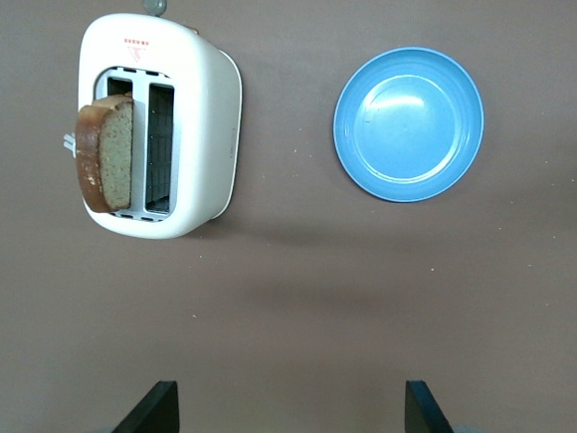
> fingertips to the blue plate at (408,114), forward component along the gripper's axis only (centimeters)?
Roughly 37.7 centimeters
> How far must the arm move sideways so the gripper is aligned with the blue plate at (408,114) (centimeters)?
Right 13.3 centimeters
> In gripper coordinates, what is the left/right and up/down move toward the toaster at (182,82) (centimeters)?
Left 12.2 centimeters and up 20.0 centimeters
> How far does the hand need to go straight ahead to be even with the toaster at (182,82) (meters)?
Roughly 0.228 meters
